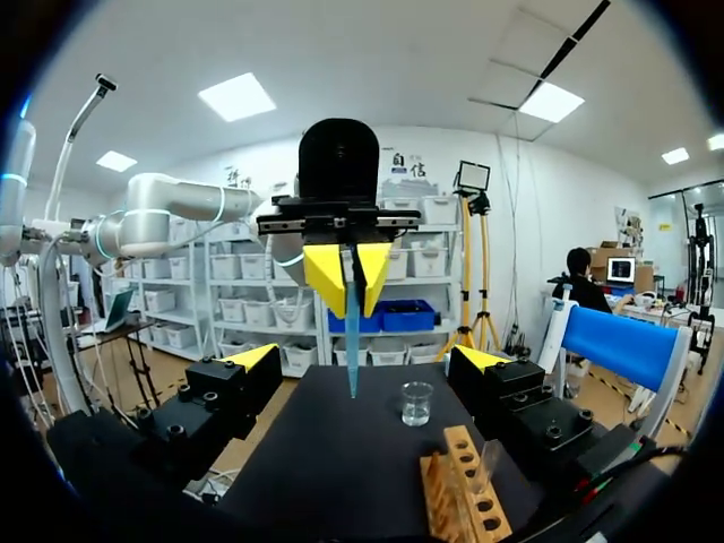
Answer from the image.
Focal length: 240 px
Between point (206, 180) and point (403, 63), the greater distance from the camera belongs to point (206, 180).
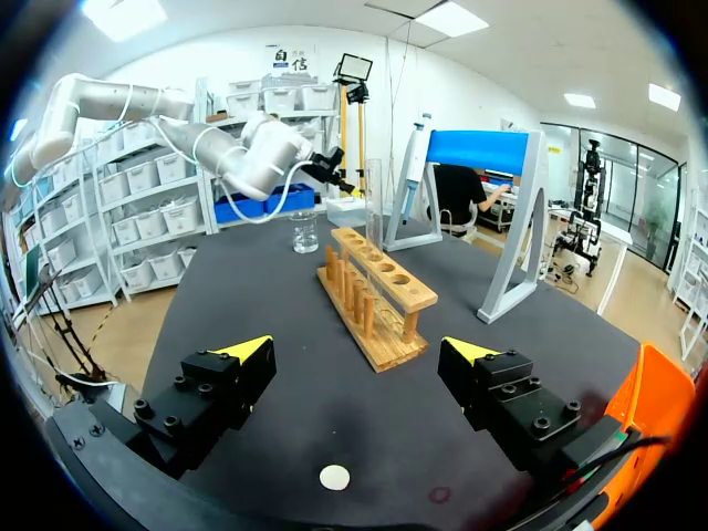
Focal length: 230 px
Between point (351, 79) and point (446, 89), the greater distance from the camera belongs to point (446, 89).
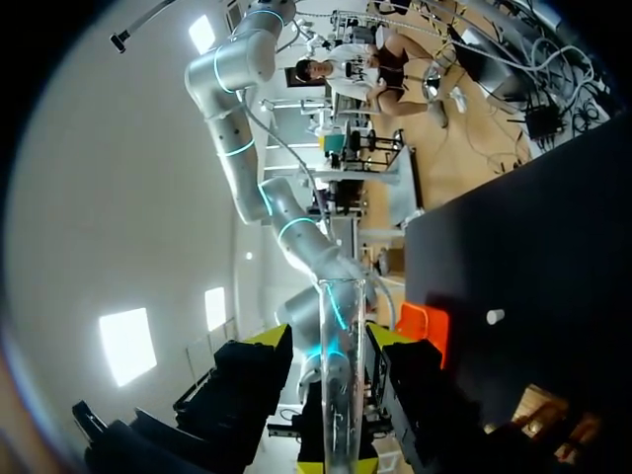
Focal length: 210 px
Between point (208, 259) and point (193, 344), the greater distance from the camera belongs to point (208, 259).
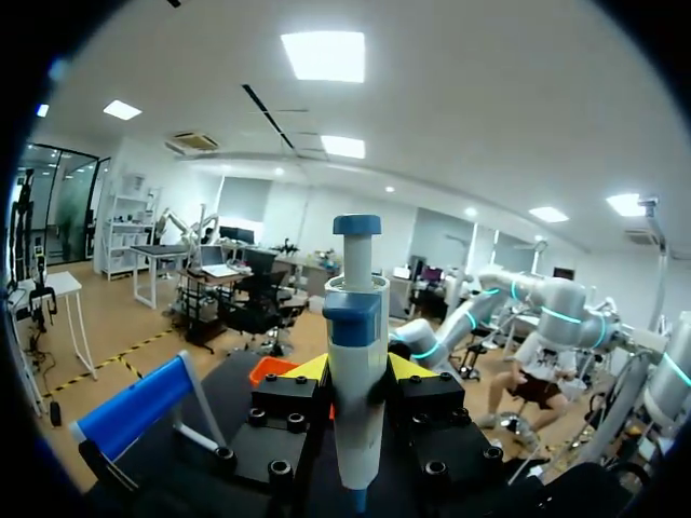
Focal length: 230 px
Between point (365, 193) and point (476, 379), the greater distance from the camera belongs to point (365, 193).
